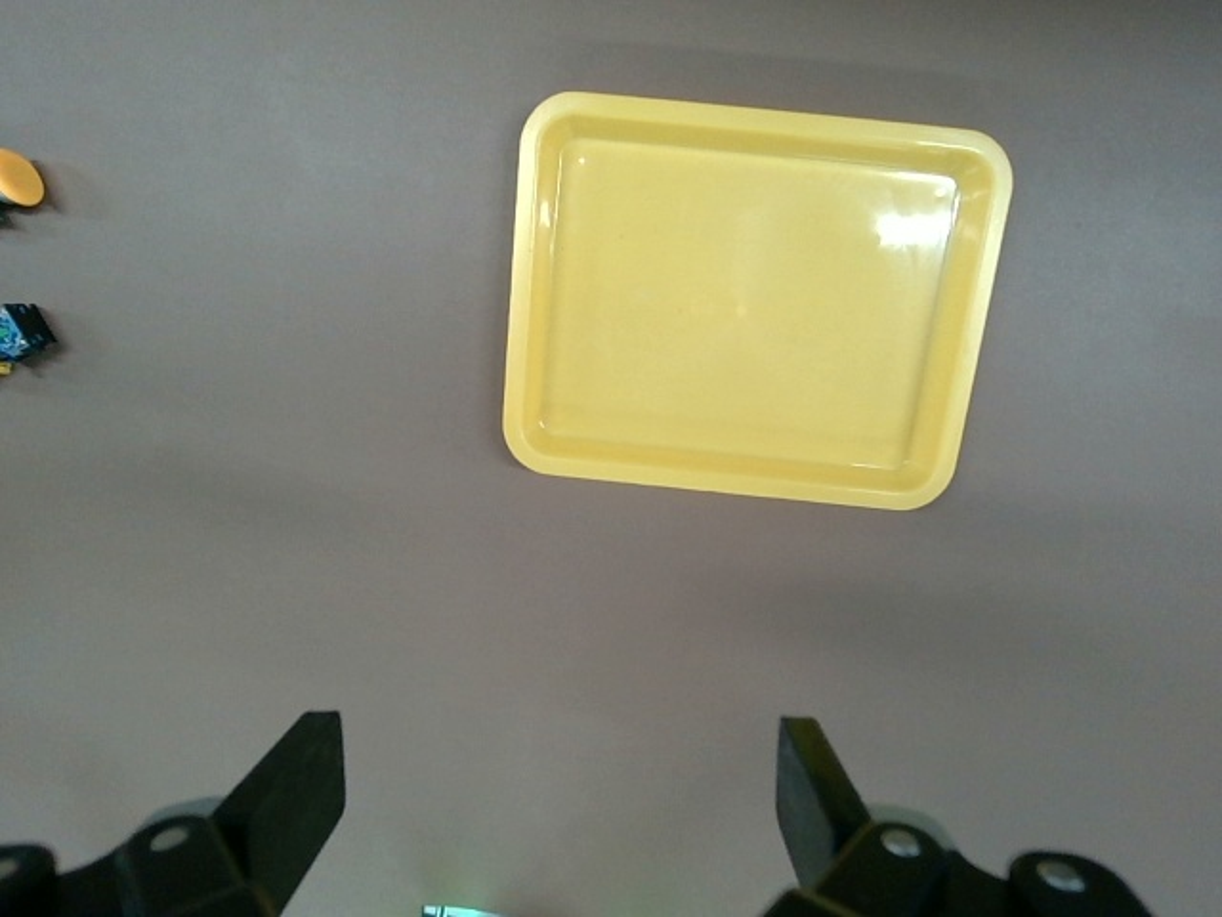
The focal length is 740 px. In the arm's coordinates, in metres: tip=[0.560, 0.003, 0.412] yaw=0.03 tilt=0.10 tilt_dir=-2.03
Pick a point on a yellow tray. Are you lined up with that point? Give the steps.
Yellow tray: pixel (749, 297)
Where the gripper would land: (622, 427)
Error right in the image ≈ 0.094 m
Error up in the image ≈ 0.097 m
Image right, in the arm's axes = (cos(yaw), sin(yaw)) = (cos(0.03), sin(0.03)) = (1.000, 0.030)
Image up, in the arm's axes = (-sin(yaw), cos(yaw)) = (-0.030, 1.000)
Move = error right · image right + error up · image up = 0.094 · (1.000, 0.030) + 0.097 · (-0.030, 1.000) = (0.091, 0.100) m
Goal = tip + move = (0.560, 0.003) + (0.091, 0.100) = (0.651, 0.103) m
Length of the move = √(0.091² + 0.100²) = 0.135 m
Lined up (within 0.02 m)? 0.135 ≥ 0.02, so no
